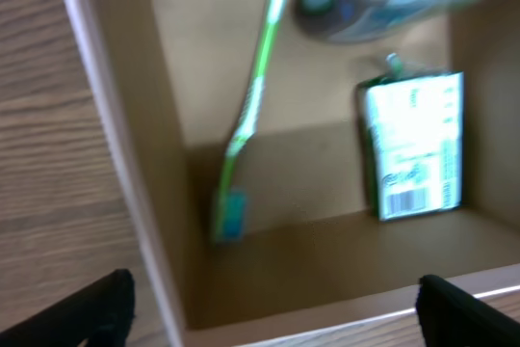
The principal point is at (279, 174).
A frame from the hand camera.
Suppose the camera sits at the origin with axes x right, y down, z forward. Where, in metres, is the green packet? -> [0.080, -0.040, 0.188]
